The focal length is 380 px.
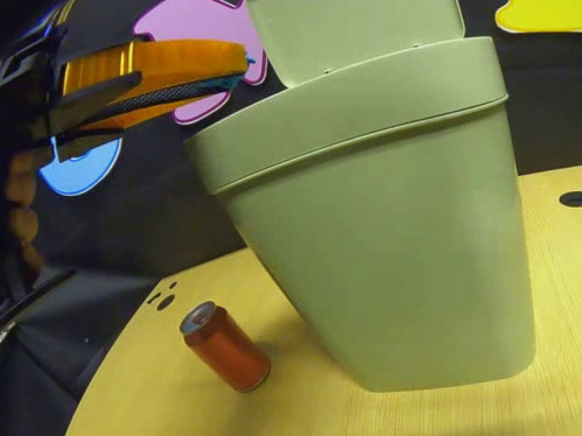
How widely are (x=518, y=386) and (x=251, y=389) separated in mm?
304

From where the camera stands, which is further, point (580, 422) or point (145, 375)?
point (145, 375)

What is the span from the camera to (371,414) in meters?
0.284

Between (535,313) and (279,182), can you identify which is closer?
(279,182)

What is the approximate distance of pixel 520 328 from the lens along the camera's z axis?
0.221 metres

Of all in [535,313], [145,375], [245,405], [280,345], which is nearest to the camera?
[535,313]

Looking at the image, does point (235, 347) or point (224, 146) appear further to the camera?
point (235, 347)

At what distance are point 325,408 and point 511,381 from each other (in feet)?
0.595

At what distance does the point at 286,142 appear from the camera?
0.209 m

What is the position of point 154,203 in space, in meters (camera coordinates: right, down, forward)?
(-0.306, -0.053, 0.791)

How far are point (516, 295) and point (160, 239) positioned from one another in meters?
0.825

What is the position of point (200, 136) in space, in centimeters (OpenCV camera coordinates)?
(-6.1, -5.9, 22.9)

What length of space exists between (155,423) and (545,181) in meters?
0.744

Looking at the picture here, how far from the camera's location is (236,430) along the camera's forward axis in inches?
14.18

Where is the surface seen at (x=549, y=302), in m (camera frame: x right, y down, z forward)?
(0.243, 0.085, 0.286)

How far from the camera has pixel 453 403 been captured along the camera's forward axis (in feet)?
0.808

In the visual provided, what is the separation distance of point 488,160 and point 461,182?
21mm

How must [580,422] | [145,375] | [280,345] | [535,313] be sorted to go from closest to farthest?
[580,422]
[535,313]
[280,345]
[145,375]

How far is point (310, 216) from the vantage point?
0.229 meters

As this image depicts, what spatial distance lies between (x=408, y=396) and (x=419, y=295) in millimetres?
129

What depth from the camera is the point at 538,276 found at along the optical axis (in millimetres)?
326

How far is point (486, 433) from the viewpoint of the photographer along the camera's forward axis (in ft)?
0.669

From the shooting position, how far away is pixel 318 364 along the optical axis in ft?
1.271
